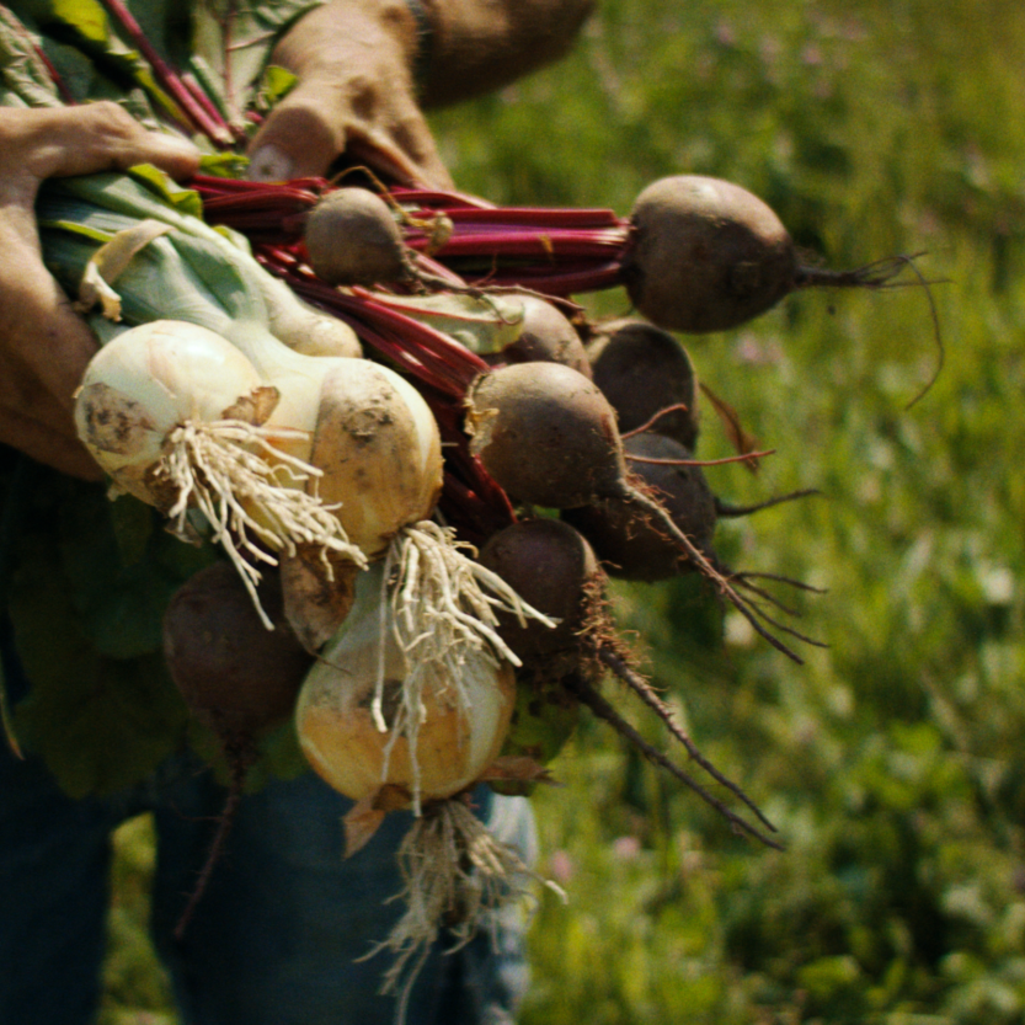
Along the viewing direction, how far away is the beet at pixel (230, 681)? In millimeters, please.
707
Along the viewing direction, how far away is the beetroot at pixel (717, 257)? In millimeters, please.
801
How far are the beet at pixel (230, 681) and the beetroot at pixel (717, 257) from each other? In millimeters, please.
285
